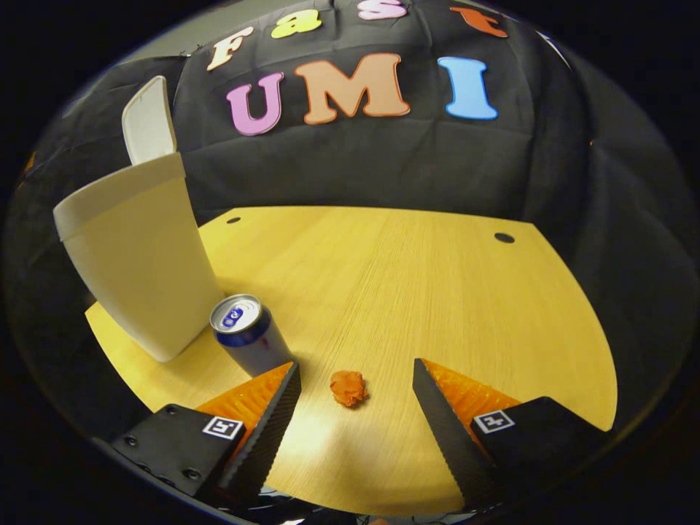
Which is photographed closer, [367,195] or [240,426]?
[240,426]

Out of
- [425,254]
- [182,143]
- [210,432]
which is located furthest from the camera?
[182,143]

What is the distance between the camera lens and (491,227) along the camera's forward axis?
1.897ft

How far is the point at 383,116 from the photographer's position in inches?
25.36

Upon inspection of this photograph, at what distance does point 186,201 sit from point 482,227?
25.38 inches

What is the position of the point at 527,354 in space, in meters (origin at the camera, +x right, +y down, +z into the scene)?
(0.223, 0.122, 0.217)

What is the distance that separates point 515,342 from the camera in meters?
0.239

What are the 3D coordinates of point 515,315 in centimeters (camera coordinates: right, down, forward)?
(24.2, 8.0, 28.1)

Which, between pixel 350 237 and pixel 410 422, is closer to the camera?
pixel 410 422

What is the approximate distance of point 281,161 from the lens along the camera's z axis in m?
0.827

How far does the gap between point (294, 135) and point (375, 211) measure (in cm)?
46.2

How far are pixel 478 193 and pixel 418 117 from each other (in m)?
0.341

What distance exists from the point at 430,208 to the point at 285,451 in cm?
81.6

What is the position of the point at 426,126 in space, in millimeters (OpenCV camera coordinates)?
(238, -497, 625)

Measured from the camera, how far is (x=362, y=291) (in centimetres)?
35.6

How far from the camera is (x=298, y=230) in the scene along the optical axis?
0.594 meters

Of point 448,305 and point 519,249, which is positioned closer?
point 448,305

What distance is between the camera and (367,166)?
2.493ft

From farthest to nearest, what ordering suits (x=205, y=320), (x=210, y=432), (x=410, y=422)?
1. (x=205, y=320)
2. (x=410, y=422)
3. (x=210, y=432)

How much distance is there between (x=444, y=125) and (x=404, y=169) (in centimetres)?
22.5

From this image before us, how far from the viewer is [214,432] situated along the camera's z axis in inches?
2.15

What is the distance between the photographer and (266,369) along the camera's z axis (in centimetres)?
19.3

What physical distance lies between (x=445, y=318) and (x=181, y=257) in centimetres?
35.6
